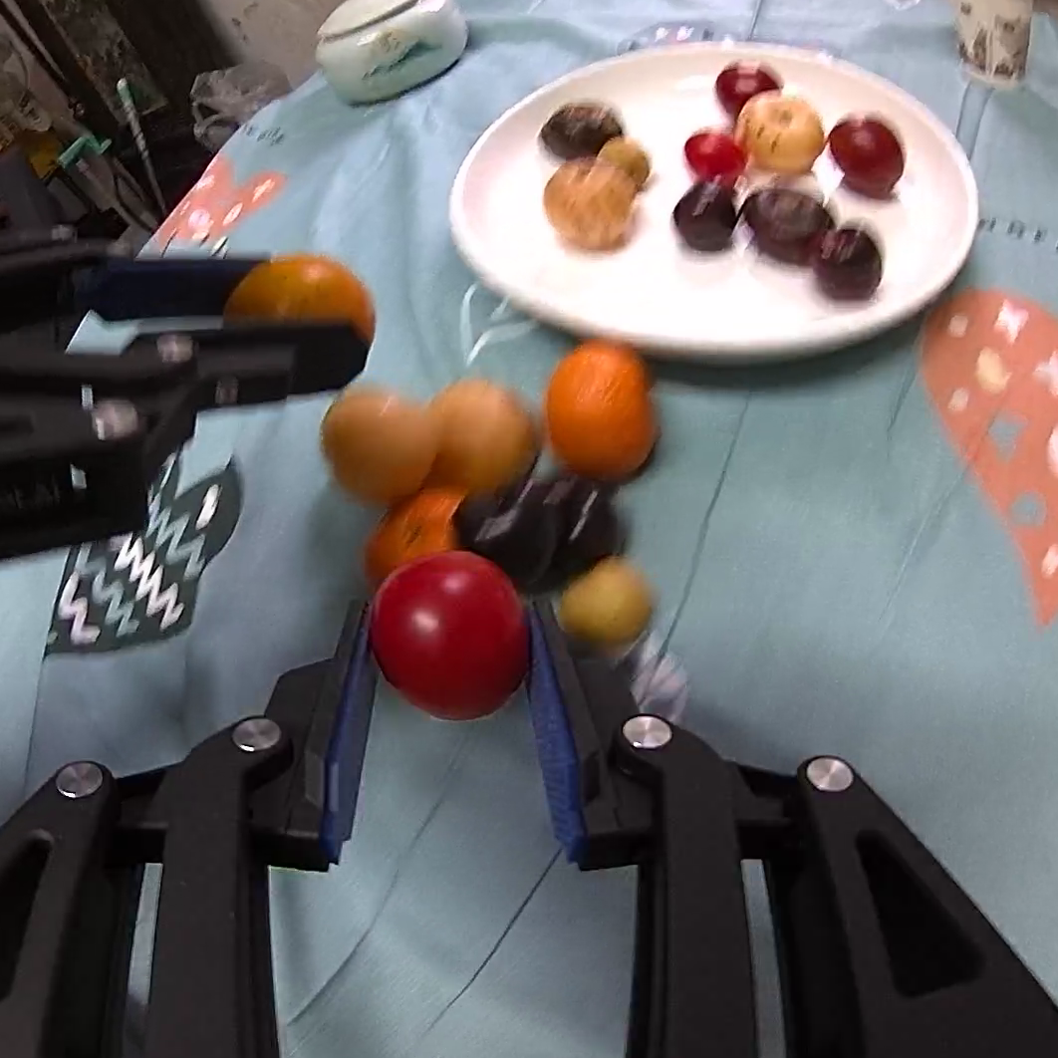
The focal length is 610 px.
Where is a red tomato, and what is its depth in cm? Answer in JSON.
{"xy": [450, 633], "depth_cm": 10.2}
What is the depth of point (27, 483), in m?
0.066
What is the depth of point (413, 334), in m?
0.286
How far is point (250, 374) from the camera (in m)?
0.110
